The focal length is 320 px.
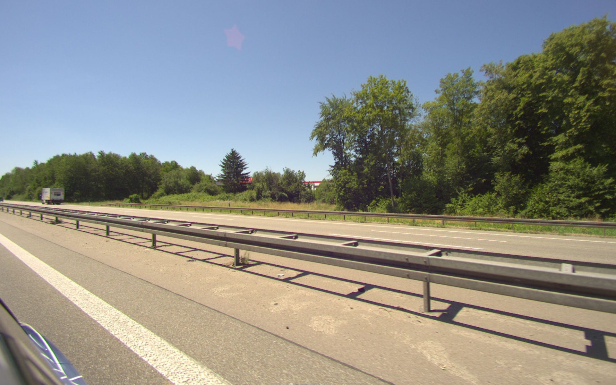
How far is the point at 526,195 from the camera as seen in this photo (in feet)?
114

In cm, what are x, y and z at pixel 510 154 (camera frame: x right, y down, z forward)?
(2559, -440, 3956)

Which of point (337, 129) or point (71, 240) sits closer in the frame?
point (71, 240)

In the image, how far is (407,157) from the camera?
57.3 meters

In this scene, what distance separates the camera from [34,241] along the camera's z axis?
10.7 m

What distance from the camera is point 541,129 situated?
39586 millimetres

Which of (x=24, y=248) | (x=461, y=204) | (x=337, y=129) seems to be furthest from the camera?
(x=337, y=129)

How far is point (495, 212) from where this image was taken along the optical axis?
1386 inches

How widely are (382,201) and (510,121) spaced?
18.5 meters

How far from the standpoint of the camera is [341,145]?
159 feet

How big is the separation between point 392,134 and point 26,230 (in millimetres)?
37606

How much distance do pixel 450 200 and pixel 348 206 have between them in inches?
527

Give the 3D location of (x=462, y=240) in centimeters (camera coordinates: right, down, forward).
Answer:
(639, 190, 1285)

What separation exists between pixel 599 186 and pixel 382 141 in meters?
21.7

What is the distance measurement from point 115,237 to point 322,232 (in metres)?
8.62

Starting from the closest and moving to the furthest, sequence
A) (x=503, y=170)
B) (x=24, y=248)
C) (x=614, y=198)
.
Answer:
(x=24, y=248)
(x=614, y=198)
(x=503, y=170)

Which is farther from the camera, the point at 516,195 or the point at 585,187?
the point at 516,195

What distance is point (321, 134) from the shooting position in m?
47.5

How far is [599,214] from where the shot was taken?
2818 centimetres

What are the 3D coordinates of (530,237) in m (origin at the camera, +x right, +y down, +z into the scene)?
(10.67, 2.13, 15.06)

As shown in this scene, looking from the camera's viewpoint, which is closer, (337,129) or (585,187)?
(585,187)

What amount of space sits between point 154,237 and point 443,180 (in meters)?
35.9

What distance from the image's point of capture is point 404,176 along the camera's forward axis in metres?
50.5
